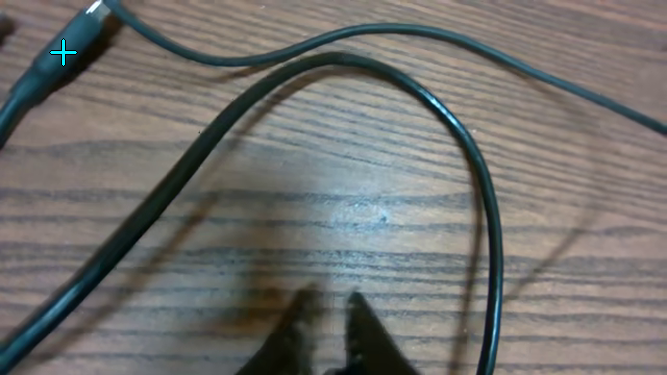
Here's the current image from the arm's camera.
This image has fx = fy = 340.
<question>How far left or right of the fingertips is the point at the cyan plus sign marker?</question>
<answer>Left 93 mm</answer>
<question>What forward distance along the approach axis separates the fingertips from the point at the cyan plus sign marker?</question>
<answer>54 mm</answer>
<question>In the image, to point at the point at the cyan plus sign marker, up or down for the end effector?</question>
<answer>Up</answer>
